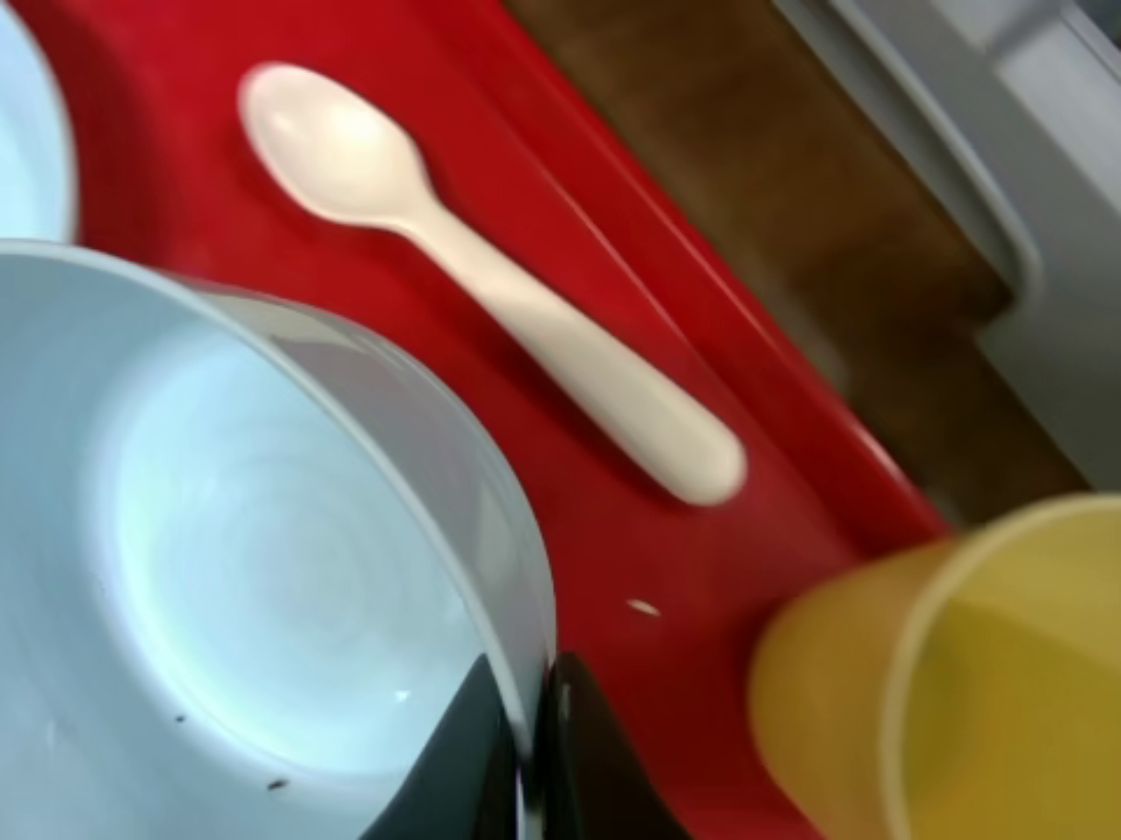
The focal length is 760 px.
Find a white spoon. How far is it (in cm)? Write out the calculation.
Location: (337, 152)
Edges: (243, 81), (744, 471)
Span in pixels = √((744 - 243)² + (471 - 81)²) = 635 px
Actual span ≈ 16.0 cm
Distance from the camera = focal length × actual span / span in pixels = 760 × 16.0 / 635 = 19.1 cm
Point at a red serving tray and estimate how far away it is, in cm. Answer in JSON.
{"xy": [188, 211], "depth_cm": 19.9}
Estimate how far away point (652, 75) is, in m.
0.219
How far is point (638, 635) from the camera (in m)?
0.181
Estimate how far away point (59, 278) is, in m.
0.115
